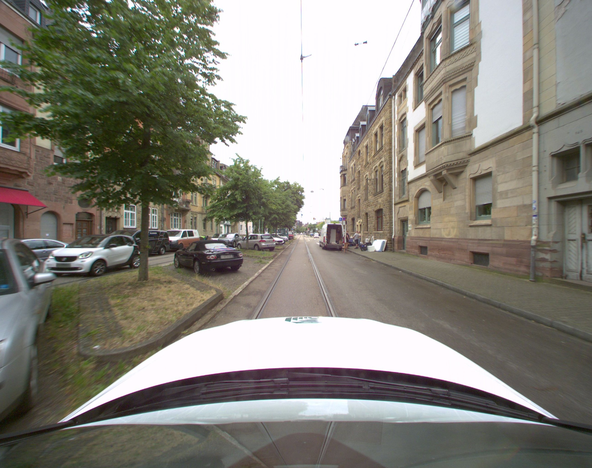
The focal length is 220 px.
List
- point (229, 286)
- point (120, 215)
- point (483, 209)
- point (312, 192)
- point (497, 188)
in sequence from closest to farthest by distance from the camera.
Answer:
point (229, 286) → point (497, 188) → point (483, 209) → point (120, 215) → point (312, 192)

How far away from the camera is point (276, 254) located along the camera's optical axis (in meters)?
15.5

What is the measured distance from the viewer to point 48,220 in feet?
43.8

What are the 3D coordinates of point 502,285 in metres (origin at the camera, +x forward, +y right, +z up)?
(6.22, 5.67, -1.47)

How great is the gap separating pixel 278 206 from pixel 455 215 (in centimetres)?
1055

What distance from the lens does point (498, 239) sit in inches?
308

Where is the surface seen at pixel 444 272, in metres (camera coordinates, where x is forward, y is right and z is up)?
(8.47, 5.53, -1.51)

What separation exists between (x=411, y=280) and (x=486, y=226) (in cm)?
368

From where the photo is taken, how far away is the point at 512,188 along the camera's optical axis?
7.33 m

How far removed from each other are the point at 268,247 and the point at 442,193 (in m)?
12.5

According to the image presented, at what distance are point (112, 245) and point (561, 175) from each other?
15.4 m

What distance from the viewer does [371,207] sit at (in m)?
21.7

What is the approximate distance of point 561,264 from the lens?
20.3 feet

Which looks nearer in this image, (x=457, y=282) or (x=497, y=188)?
(x=457, y=282)

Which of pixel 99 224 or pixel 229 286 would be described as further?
pixel 99 224

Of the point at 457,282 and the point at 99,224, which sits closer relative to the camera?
the point at 457,282

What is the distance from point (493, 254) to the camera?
26.2 ft

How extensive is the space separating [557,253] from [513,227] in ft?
4.27

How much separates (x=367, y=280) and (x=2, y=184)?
708 inches

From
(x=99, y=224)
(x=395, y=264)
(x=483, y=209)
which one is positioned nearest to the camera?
(x=483, y=209)

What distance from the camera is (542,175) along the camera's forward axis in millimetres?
6401

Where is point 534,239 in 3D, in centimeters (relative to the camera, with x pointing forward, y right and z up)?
(655, 693, -20)

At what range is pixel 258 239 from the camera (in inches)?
720
